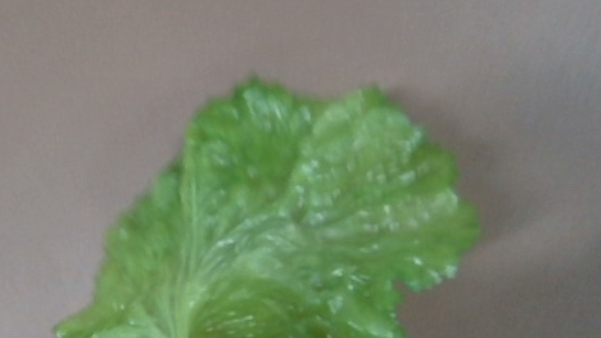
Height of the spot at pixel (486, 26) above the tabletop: 0.000 m
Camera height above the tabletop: 0.208 m
